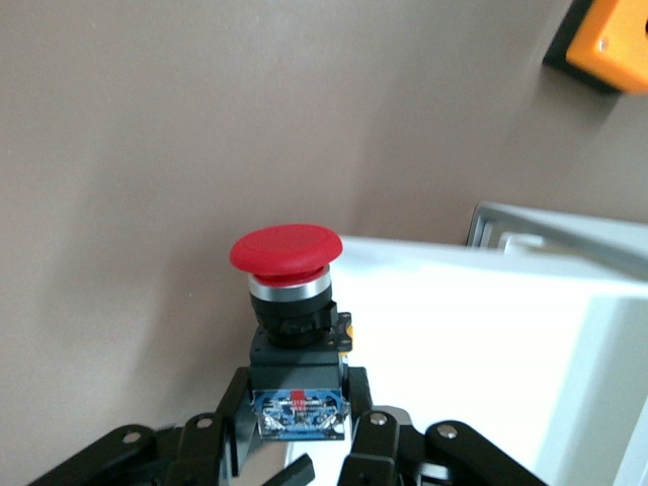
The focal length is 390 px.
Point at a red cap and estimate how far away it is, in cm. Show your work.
Pixel: (285, 255)
Edge pixels: (232, 262), (341, 247)
Span in pixels = √((341 - 232)² + (262 - 247)²) = 110 px
True span ≈ 4.0 cm
Distance from the camera = focal length × true span / span in pixels = 390 × 4.0 / 110 = 14.2 cm
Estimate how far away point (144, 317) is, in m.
0.388
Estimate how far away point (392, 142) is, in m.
0.367
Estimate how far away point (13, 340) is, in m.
0.379
